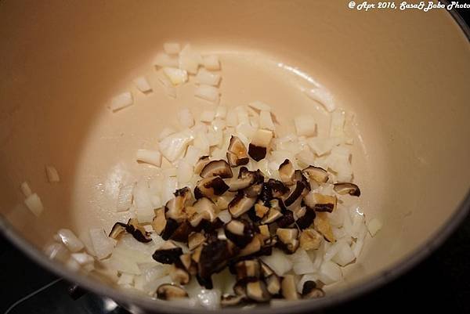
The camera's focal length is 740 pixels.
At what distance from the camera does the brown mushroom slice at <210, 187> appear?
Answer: Approximately 33.8 centimeters.
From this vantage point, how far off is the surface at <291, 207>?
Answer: 34.2 centimeters from the camera.
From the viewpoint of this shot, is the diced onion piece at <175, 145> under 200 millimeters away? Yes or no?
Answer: no
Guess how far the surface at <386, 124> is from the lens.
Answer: Depth: 38.6 centimeters.
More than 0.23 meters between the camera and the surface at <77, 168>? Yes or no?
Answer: yes
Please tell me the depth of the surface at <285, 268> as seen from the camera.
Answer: I'd say 32.3 centimeters.
